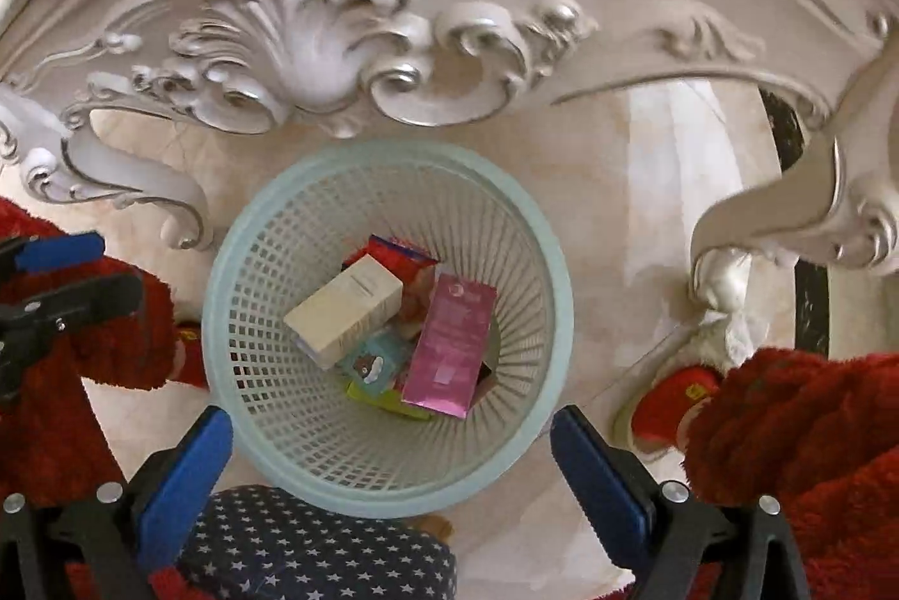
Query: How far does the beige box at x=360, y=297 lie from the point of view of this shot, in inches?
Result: 13.2
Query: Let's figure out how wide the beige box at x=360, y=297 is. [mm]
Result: 57
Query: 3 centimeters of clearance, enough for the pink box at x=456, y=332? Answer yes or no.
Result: no
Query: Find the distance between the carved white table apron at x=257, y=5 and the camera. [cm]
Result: 11.9
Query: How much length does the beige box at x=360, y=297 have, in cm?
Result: 10.1
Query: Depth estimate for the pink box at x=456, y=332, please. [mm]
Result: 327
